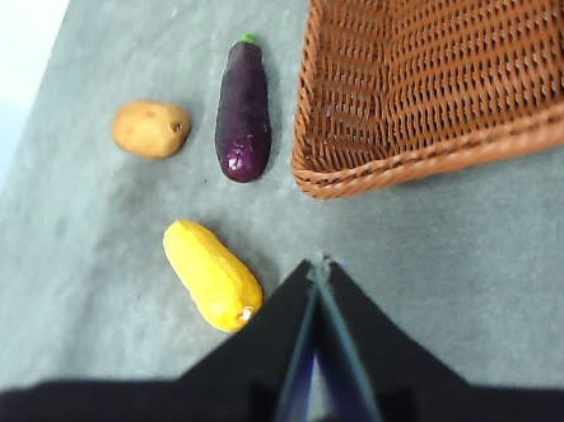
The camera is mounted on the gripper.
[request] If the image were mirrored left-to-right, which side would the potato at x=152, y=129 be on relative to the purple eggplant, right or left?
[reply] right
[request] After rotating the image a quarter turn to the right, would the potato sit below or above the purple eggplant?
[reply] above
